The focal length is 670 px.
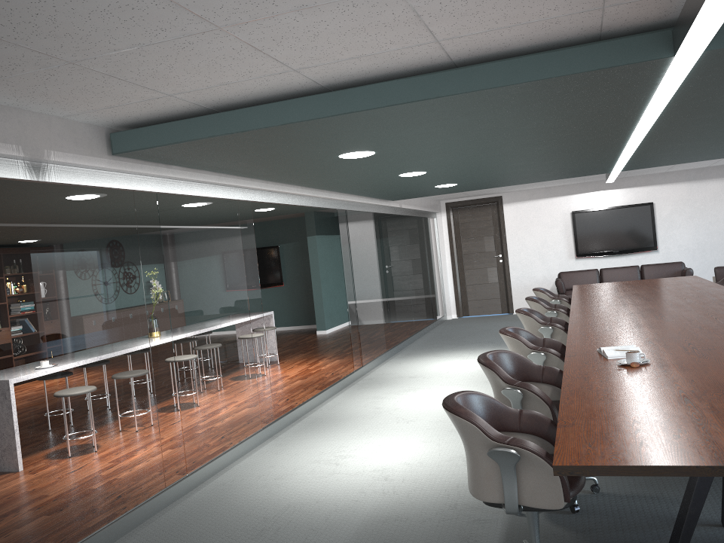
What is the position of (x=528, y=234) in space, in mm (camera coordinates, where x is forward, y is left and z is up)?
(11891, -2964, 658)

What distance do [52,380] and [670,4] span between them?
3.16m

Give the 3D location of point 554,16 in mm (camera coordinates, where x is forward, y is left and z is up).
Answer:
(2559, -741, 979)

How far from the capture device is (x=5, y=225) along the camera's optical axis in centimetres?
304

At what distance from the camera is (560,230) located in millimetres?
11721

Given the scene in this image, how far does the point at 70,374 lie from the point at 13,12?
1907 millimetres

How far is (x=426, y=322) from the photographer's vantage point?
1075 cm

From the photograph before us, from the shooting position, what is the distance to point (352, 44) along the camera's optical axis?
2644mm

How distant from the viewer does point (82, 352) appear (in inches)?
135

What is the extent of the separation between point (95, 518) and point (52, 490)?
0.35m

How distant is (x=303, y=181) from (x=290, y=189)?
25 cm

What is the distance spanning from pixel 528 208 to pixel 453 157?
23.1 ft

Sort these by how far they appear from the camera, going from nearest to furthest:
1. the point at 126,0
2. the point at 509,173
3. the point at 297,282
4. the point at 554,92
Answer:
the point at 126,0 → the point at 554,92 → the point at 509,173 → the point at 297,282

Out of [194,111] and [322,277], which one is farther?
[322,277]

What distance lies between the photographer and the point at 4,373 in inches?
117

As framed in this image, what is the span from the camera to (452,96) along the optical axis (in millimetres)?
3036

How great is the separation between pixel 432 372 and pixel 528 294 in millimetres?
5200

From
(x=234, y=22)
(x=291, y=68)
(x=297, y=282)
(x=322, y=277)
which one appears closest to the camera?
(x=234, y=22)

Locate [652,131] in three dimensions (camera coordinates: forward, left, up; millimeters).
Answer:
(4870, -2123, 1023)

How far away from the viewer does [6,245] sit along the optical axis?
9.95 ft

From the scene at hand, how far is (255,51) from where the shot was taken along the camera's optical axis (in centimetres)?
260

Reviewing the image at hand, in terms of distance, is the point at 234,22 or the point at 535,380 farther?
the point at 535,380

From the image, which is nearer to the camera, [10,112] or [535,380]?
[10,112]
